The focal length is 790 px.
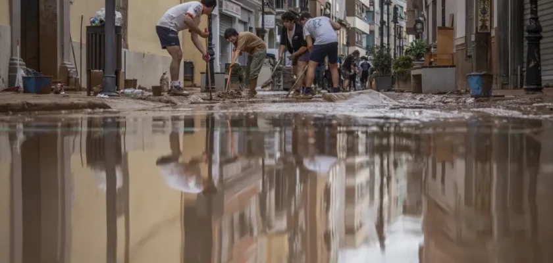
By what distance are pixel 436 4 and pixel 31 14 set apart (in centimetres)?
1761

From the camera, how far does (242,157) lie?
3.39 metres

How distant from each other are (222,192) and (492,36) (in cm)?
1704

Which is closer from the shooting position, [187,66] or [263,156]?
[263,156]

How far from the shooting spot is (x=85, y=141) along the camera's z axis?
4.18 m

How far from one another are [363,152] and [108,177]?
127cm

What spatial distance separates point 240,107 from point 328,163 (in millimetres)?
6111

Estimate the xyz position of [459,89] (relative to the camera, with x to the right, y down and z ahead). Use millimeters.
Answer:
(4234, -984, 18406)

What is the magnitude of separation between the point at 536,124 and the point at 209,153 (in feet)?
9.23

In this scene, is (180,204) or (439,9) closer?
(180,204)

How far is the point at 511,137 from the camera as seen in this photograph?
4289 mm

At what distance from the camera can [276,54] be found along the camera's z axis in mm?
47594

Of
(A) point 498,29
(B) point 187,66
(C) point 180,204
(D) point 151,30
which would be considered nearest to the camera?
(C) point 180,204

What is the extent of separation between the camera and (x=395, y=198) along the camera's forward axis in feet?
7.20

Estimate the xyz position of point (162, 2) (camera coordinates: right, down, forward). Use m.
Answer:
(-3.78, -4.30, 26.41)

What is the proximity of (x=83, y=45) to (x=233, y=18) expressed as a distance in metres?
26.2

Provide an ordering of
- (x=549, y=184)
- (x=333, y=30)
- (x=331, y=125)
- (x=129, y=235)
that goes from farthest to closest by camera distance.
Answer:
(x=333, y=30), (x=331, y=125), (x=549, y=184), (x=129, y=235)

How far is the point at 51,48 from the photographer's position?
16422mm

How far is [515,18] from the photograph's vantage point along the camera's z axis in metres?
17.0

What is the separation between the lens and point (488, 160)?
315cm

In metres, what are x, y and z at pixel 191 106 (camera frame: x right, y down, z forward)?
(-1.08, -0.32, 10.02)

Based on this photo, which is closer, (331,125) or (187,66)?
(331,125)

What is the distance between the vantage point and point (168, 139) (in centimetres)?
438
